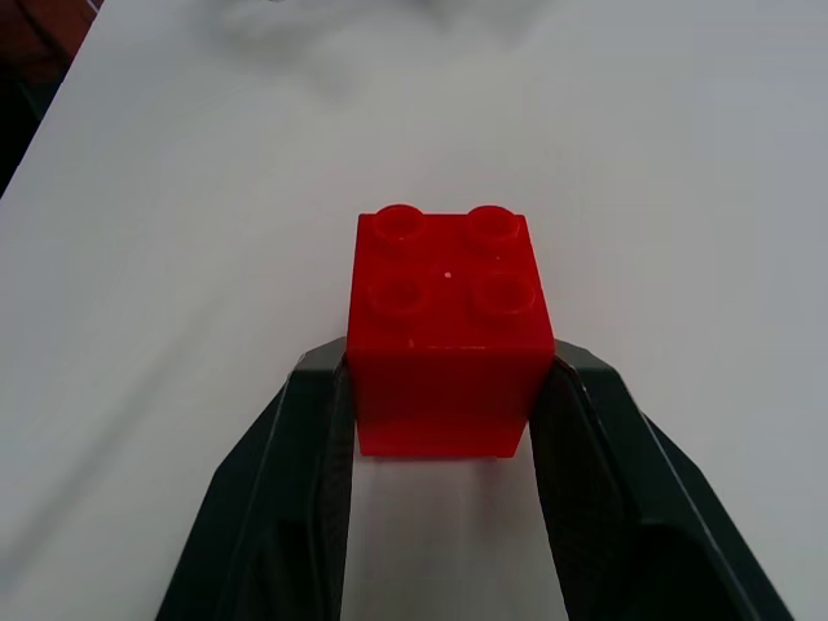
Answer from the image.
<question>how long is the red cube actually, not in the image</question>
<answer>approximately 0.046 m</answer>
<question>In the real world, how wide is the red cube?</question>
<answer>approximately 0.031 m</answer>
